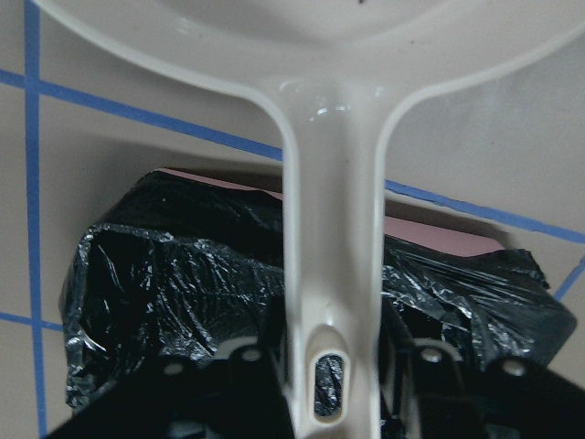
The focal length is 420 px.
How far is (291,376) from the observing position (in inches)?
5.09

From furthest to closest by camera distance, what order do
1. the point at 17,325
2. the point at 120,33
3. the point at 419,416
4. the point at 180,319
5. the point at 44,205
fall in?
the point at 17,325 > the point at 44,205 > the point at 180,319 > the point at 120,33 > the point at 419,416

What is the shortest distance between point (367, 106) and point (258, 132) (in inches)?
7.56

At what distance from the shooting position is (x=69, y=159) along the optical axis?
31.6cm

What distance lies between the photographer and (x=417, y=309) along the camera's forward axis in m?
0.260

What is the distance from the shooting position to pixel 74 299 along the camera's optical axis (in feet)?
0.899

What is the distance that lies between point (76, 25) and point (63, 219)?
26.6 centimetres

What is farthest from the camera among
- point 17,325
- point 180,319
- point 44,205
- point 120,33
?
point 17,325

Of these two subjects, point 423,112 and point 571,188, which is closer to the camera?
point 423,112

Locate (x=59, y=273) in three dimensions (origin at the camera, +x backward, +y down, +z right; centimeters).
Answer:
(-35.9, 4.6, -20.1)

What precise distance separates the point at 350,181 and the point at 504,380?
66mm

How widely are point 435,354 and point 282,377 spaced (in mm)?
38

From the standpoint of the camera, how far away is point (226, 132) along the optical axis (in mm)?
309

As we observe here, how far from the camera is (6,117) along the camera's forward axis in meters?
0.301

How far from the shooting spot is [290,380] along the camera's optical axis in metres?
0.129

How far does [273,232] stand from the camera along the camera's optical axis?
0.277 metres

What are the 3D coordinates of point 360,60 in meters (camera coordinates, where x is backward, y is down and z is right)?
(-0.140, -0.052, 0.021)

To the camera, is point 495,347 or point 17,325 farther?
point 17,325

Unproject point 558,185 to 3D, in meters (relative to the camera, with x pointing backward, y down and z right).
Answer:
(-0.338, -0.027, 0.210)

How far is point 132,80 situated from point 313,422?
25.6cm

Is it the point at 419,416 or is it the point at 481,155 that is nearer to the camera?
the point at 419,416

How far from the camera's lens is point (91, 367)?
11.48 inches
